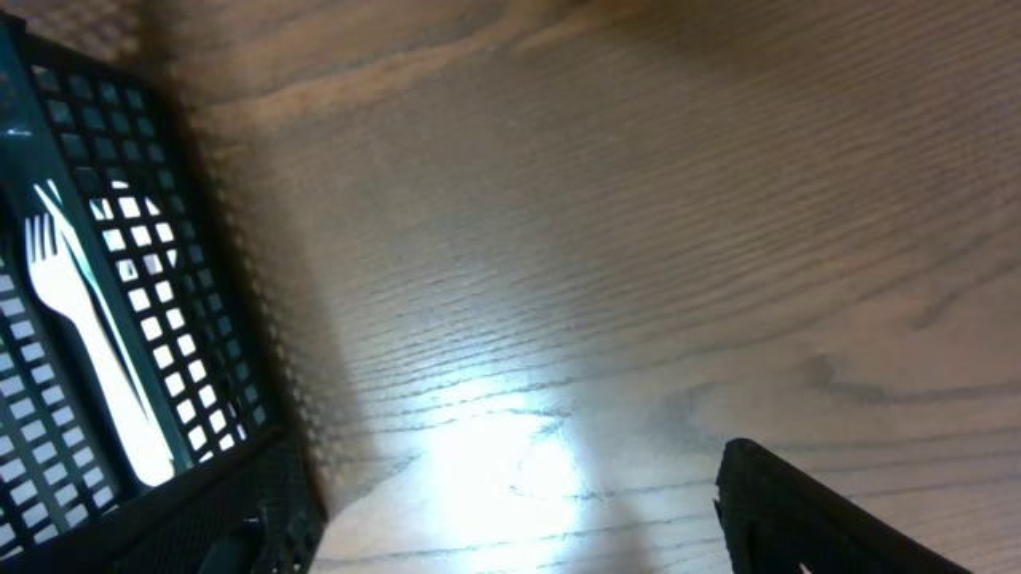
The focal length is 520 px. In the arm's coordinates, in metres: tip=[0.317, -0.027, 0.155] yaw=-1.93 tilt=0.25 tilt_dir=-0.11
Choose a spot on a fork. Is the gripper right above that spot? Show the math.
Fork: at (55, 276)
Going straight down, the gripper lands at: (528, 294)
Gap right in the picture ≈ -0.246 m
Gap up in the picture ≈ 0.006 m
Picture right, in the arm's axes = (cos(yaw), sin(yaw)) = (cos(-1.93), sin(-1.93)) = (-0.352, -0.936)
Picture up, in the arm's axes = (-sin(yaw), cos(yaw)) = (0.936, -0.352)
Move = gap right * picture right + gap up * picture up = -0.246 * (-0.352, -0.936) + 0.006 * (0.936, -0.352) = (0.092, 0.228) m
New position = tip + move = (0.317, -0.027) + (0.092, 0.228) = (0.409, 0.201) m
Distance to move = sqrt(0.092^2 + 0.228^2) = 0.246 m
Lined up (within 0.02 m)? 0.246 >= 0.02, so no
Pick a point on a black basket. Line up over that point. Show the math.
Black basket: at (93, 149)
Going straight down, the gripper lands at: (528, 294)
Gap right in the picture ≈ -0.167 m
Gap up in the picture ≈ 0.067 m
Picture right, in the arm's axes = (cos(yaw), sin(yaw)) = (cos(-1.93), sin(-1.93)) = (-0.352, -0.936)
Picture up, in the arm's axes = (-sin(yaw), cos(yaw)) = (0.936, -0.352)
Move = gap right * picture right + gap up * picture up = -0.167 * (-0.352, -0.936) + 0.067 * (0.936, -0.352) = (0.121, 0.133) m
New position = tip + move = (0.317, -0.027) + (0.121, 0.133) = (0.438, 0.106) m
Distance to move = sqrt(0.121^2 + 0.133^2) = 0.180 m
Lined up before the move (within 0.02 m)? 0.180 >= 0.02, so no
